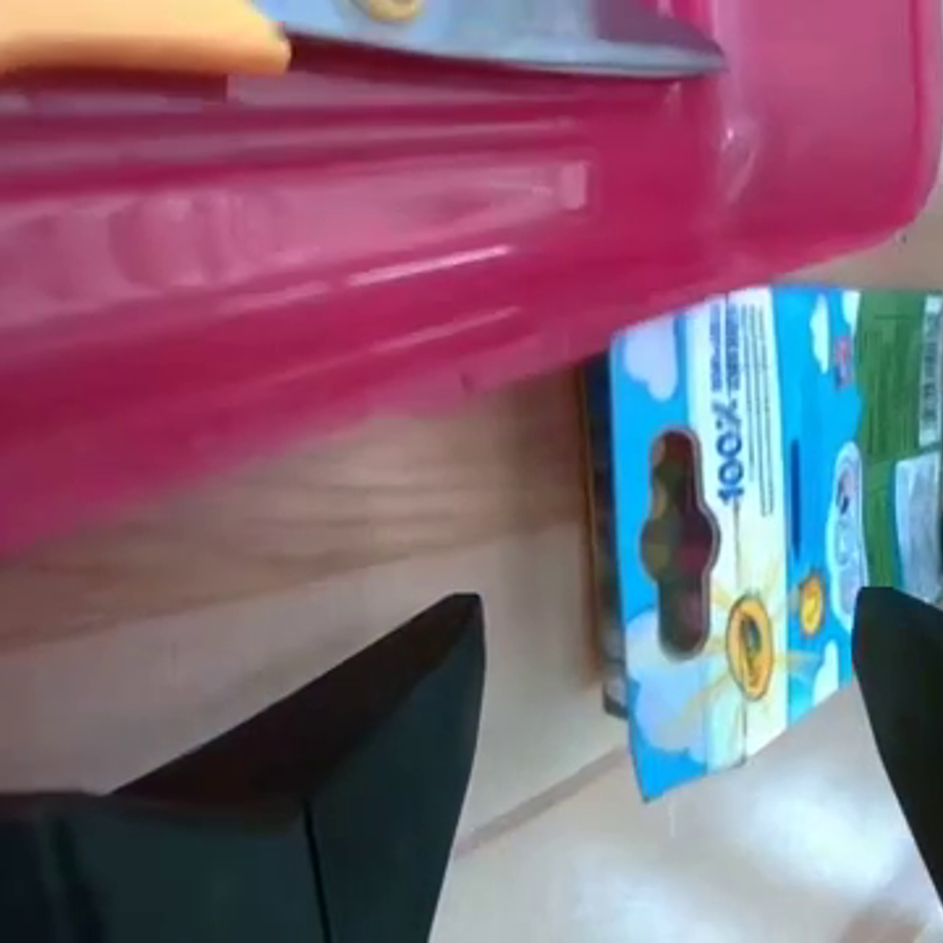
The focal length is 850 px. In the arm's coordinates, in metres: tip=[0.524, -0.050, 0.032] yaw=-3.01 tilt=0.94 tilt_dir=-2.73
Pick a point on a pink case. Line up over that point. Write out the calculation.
Pink case: pixel (155, 271)
Where the gripper would land: (504, 595)
Offset right in the picture ≈ -0.051 m
Offset up in the picture ≈ 0.043 m
Picture right, in the arm's axes = (cos(yaw), sin(yaw)) = (cos(-3.01), sin(-3.01)) = (-0.991, -0.131)
Picture up, in the arm's axes = (-sin(yaw), cos(yaw)) = (0.131, -0.991)
Move = offset right * picture right + offset up * picture up = -0.051 * (-0.991, -0.131) + 0.043 * (0.131, -0.991) = (0.056, -0.036) m
New position = tip + move = (0.524, -0.050) + (0.056, -0.036) = (0.580, -0.086) m
Length of the move = sqrt(0.056^2 + (-0.036)^2) = 0.067 m
Lined up already (within 0.02 m)? 0.067 >= 0.02, so no
